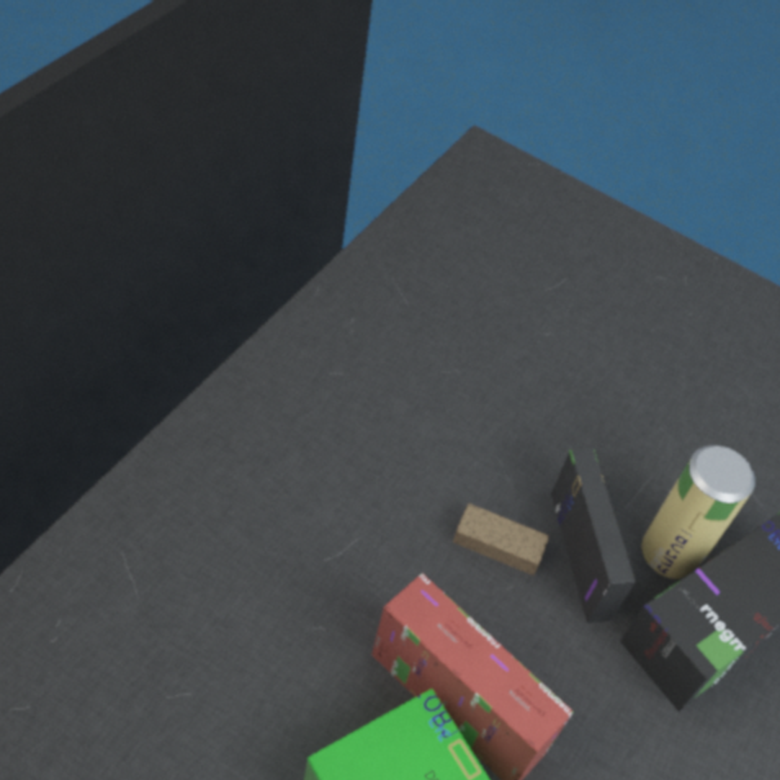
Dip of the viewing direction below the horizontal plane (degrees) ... 52
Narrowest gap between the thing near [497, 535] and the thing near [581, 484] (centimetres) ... 1.9
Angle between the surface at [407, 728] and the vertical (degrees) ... 90
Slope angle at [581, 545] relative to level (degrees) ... 90
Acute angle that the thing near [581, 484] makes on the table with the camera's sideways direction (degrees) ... 81
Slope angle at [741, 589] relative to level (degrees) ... 0
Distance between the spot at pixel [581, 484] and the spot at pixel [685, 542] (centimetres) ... 9.7
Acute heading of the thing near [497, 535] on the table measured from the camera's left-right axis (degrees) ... 22
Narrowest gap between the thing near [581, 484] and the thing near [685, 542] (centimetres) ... 4.5
